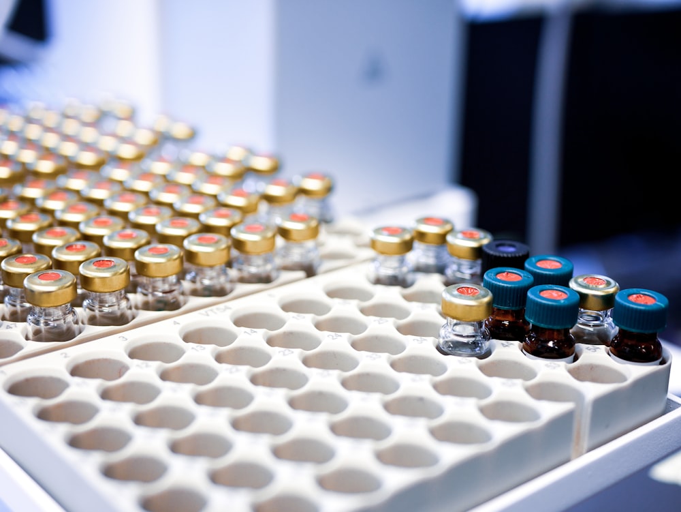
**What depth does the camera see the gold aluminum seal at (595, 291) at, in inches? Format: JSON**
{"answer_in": 10.9}

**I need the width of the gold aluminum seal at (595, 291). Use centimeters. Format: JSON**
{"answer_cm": 1.1}

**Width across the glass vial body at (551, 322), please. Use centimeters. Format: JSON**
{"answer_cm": 1.0}

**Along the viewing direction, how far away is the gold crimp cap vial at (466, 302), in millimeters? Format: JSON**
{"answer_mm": 268}

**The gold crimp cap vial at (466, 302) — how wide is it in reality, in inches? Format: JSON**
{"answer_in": 0.4}

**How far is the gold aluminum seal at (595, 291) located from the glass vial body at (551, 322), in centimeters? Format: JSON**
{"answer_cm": 2.0}

